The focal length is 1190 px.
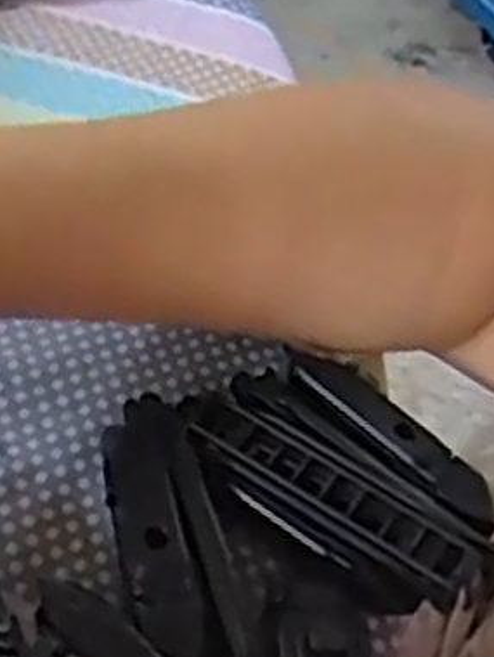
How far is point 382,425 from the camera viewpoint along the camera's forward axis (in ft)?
1.008

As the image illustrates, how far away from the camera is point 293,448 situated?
0.302 metres

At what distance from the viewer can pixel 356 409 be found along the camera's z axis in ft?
1.012

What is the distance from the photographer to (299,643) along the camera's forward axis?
0.892 feet

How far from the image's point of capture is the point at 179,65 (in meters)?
0.423

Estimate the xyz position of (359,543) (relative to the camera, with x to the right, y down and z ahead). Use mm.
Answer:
(26, 49, 287)

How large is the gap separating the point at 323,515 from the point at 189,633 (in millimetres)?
43

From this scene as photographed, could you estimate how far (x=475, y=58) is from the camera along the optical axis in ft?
6.191

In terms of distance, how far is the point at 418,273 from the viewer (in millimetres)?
315

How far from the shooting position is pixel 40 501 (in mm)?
303

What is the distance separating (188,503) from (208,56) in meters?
0.195

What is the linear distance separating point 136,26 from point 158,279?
0.591ft

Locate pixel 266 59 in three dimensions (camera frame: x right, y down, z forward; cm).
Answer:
(0.7, -9.9, 43.4)

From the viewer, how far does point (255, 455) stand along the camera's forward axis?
30.0cm

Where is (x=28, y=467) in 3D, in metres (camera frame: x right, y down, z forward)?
(-0.056, 0.035, 0.308)
